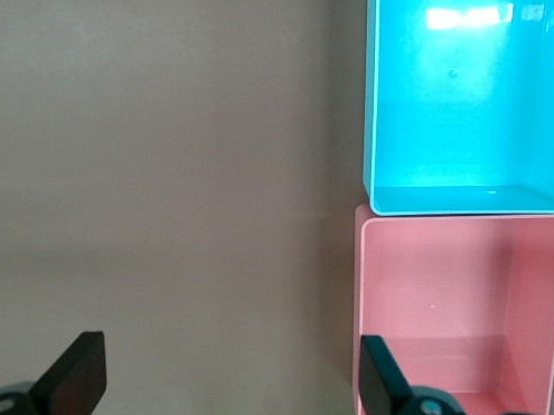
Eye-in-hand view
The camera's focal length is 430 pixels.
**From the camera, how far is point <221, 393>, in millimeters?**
680mm

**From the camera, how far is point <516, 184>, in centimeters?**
58.8cm

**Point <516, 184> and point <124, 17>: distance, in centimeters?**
56.0cm

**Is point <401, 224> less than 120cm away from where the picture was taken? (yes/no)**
Yes

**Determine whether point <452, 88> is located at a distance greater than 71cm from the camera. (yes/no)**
No

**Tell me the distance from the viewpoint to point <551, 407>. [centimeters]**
67.4cm

